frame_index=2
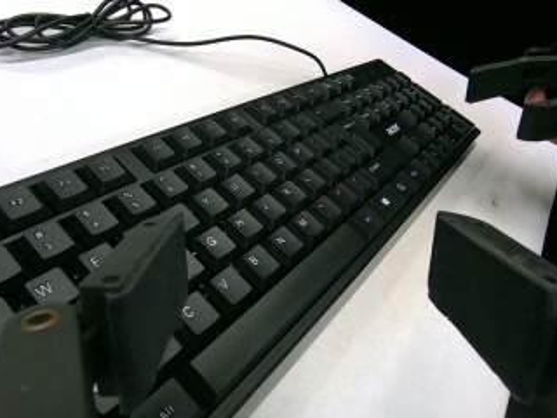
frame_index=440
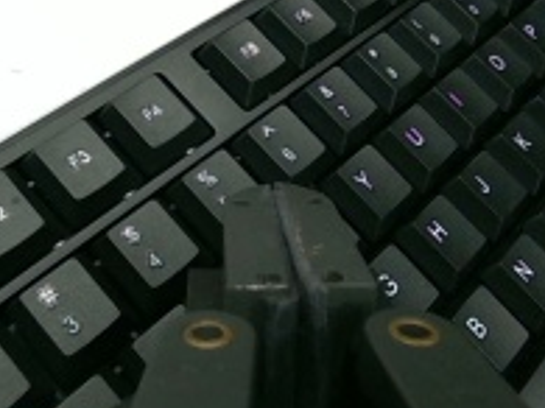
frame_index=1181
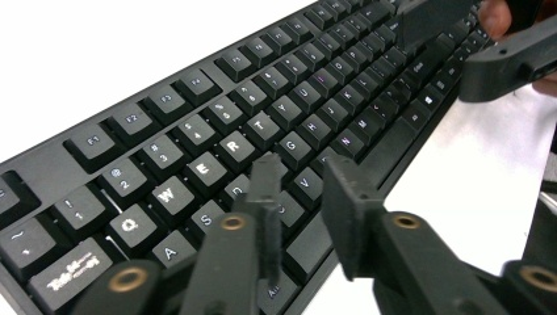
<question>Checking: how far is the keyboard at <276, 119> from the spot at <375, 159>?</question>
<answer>It's about 6.1cm.</answer>
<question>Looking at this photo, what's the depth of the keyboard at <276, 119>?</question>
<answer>It's about 15.5cm away.</answer>
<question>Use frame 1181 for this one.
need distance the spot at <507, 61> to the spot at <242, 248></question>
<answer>About 12.9cm.</answer>
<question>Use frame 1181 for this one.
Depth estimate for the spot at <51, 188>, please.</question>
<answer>About 11.1cm from the camera.</answer>
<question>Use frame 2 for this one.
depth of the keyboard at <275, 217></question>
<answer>I'd estimate 18.6cm.</answer>
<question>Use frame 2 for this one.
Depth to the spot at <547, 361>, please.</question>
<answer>6.7cm.</answer>
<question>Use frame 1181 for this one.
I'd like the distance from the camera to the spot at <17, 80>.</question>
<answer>I'd say 14.5cm.</answer>
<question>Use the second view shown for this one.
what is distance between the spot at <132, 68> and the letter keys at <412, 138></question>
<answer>I get 6.5cm.</answer>
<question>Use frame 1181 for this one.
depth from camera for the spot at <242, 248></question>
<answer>It's 6.1cm away.</answer>
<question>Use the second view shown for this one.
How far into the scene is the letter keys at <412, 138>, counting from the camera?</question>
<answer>Maybe 14.1cm.</answer>
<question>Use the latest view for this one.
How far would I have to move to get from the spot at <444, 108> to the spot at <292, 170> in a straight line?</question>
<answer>They're about 13.3cm apart.</answer>
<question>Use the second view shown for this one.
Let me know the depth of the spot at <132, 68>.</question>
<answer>It's about 13.0cm away.</answer>
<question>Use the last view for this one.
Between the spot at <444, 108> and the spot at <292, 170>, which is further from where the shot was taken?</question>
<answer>The more distant is the spot at <444, 108>.</answer>
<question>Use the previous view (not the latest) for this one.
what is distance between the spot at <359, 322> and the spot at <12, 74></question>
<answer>~10.8cm</answer>
